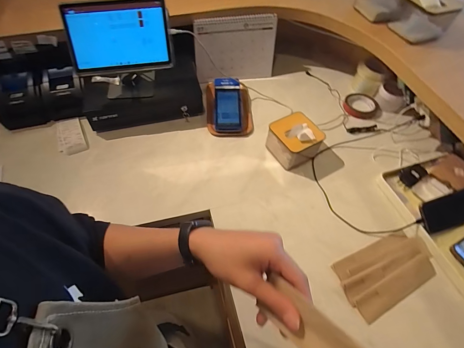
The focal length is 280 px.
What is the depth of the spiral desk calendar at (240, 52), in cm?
89.9
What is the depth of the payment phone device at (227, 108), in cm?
83.6
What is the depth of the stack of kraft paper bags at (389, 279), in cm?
59.0
